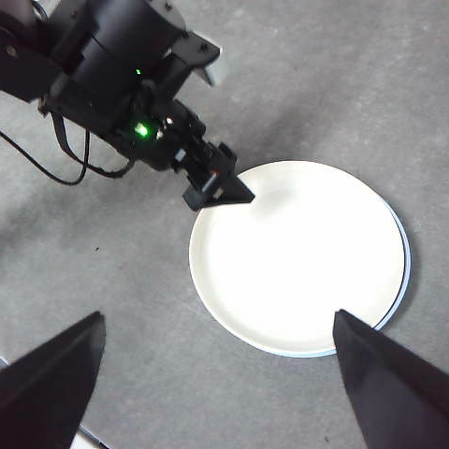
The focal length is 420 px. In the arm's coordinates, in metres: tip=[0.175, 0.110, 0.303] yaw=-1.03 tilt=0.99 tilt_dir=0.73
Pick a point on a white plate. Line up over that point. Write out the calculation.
White plate: at (299, 258)
Where the gripper would land: (310, 445)
Error right in the image ~ 0.009 m (measured parallel to the ground, though from here the point appears left of the landing spot)
Error up in the image ~ 0.169 m
Image right, in the arm's axes = (cos(yaw), sin(yaw)) = (cos(-1.03), sin(-1.03)) = (0.515, -0.857)
Image up, in the arm's axes = (-sin(yaw), cos(yaw)) = (0.857, 0.515)
Move = error right * image right + error up * image up = 0.009 * (0.515, -0.857) + 0.169 * (0.857, 0.515) = (0.149, 0.079) m
Goal = tip + move = (0.175, 0.110) + (0.149, 0.079) = (0.324, 0.189) m
Distance to move = sqrt(0.149**2 + 0.079**2) = 0.169 m
Lined up before the move (within 0.02 m)? 0.169 >= 0.02, so no
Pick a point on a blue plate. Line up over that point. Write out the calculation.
Blue plate: at (405, 272)
Where the gripper would land: (310, 445)
Error right in the image ~ 0.104 m
Error up in the image ~ 0.140 m
Image right, in the arm's axes = (cos(yaw), sin(yaw)) = (cos(-1.03), sin(-1.03)) = (0.515, -0.857)
Image up, in the arm's axes = (-sin(yaw), cos(yaw)) = (0.857, 0.515)
Move = error right * image right + error up * image up = 0.104 * (0.515, -0.857) + 0.140 * (0.857, 0.515) = (0.174, -0.017) m
Goal = tip + move = (0.175, 0.110) + (0.174, -0.017) = (0.349, 0.093) m
Distance to move = sqrt(0.174**2 + (-0.017)**2) = 0.175 m
Lined up before the move (within 0.02 m)? 0.175 >= 0.02, so no
